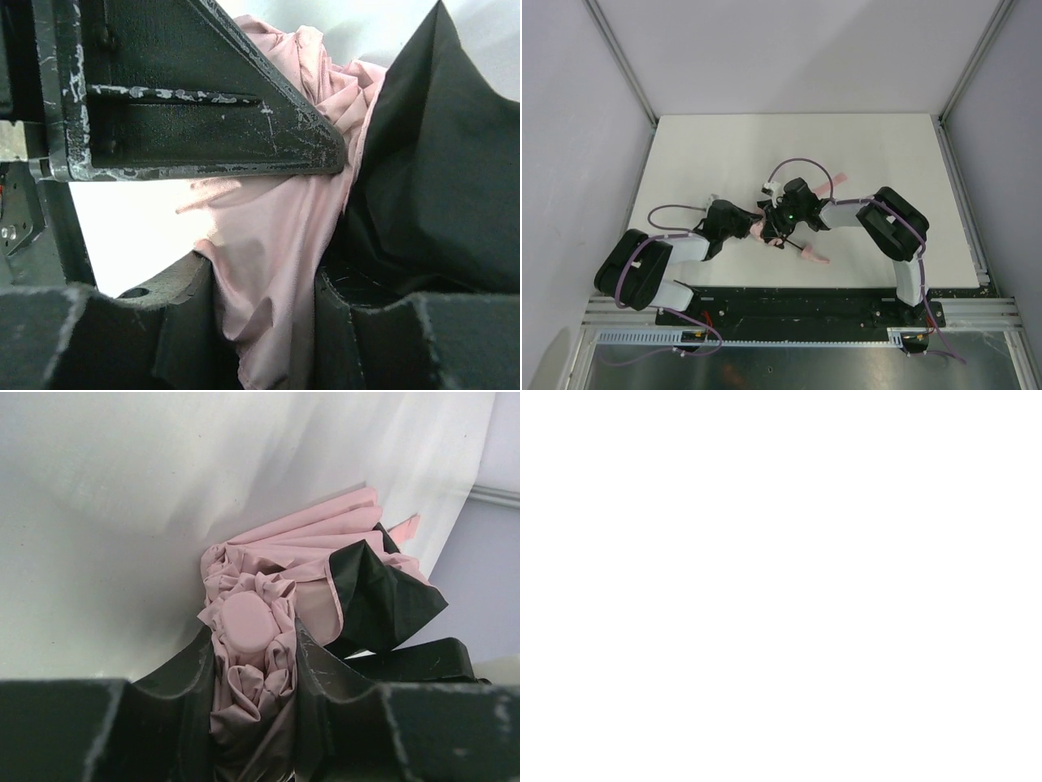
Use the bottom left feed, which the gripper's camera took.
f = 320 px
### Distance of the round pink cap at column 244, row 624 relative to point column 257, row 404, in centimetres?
Around 8.8 centimetres

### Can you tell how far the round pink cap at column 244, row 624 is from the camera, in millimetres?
Around 116 millimetres

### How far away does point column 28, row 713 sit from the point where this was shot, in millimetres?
Around 32 millimetres

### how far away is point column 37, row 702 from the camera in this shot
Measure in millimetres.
Around 33 millimetres

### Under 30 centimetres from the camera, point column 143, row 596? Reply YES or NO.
YES

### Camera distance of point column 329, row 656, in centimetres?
Around 9.8 centimetres

